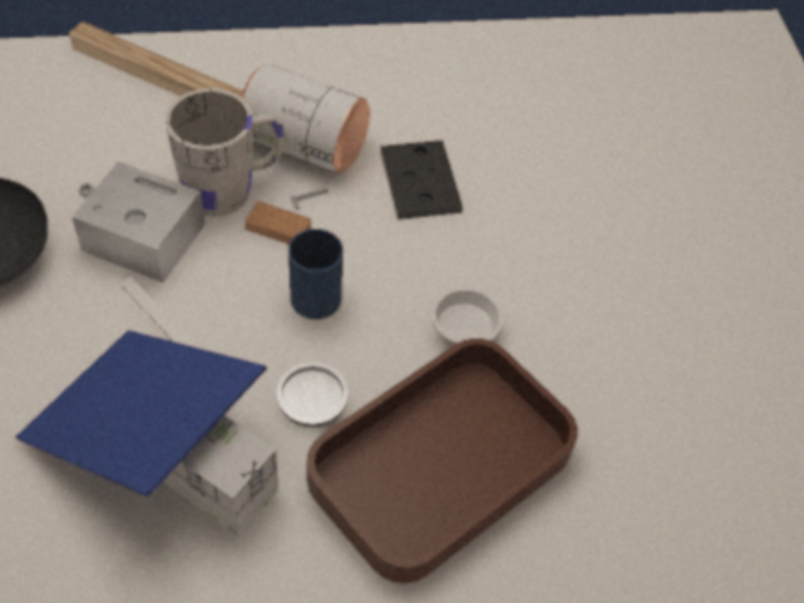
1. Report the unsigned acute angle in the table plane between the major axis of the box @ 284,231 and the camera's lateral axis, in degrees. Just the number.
21
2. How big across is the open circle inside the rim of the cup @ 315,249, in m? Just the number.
0.043
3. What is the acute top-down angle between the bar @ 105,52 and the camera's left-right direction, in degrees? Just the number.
28
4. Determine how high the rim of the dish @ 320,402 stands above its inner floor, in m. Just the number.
0.008
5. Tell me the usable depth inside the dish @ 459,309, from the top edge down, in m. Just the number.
0.015
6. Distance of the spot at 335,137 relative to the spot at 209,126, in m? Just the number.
0.119
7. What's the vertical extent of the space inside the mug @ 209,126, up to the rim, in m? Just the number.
0.089
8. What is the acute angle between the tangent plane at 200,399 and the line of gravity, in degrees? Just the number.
61
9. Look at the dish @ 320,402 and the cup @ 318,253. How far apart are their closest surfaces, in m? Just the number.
0.052
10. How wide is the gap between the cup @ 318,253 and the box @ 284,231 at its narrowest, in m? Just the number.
0.035
